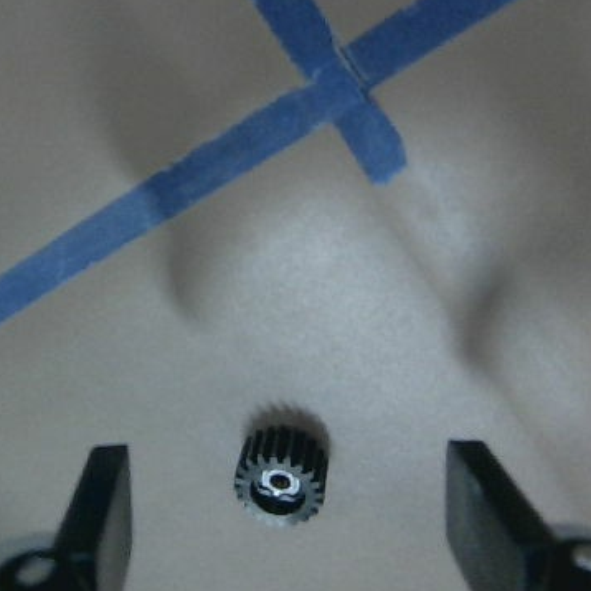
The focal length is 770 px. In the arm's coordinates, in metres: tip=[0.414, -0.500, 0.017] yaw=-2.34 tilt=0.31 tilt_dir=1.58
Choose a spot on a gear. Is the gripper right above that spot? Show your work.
Gear: pixel (279, 479)
Spot straight below the gripper: (302, 409)
Offset right in the image ≈ -0.004 m
Offset up in the image ≈ -0.016 m
Image right, in the arm's axes = (cos(yaw), sin(yaw)) = (cos(-2.34), sin(-2.34)) = (-0.696, -0.718)
Image up, in the arm's axes = (-sin(yaw), cos(yaw)) = (0.718, -0.696)
Move = offset right × image right + offset up × image up = -0.004 × (-0.696, -0.718) + (-0.016) × (0.718, -0.696) = (-0.009, 0.014) m
New position = tip + move = (0.414, -0.500) + (-0.009, 0.014) = (0.405, -0.486) m
Distance to move = √((-0.009)² + 0.014²) = 0.017 m
Lined up (within 0.02 m)? 0.017 < 0.02, so yes
